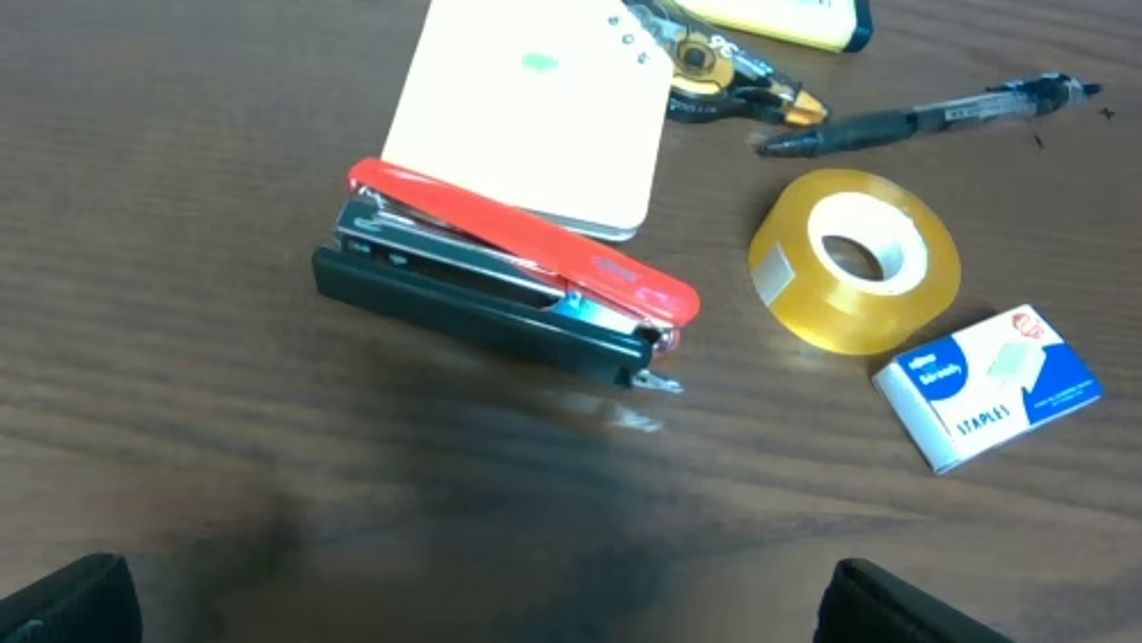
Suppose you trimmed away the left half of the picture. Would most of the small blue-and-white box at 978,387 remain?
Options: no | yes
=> yes
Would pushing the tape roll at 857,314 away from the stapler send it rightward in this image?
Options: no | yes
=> yes
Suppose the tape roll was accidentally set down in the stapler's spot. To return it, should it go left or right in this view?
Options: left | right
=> right
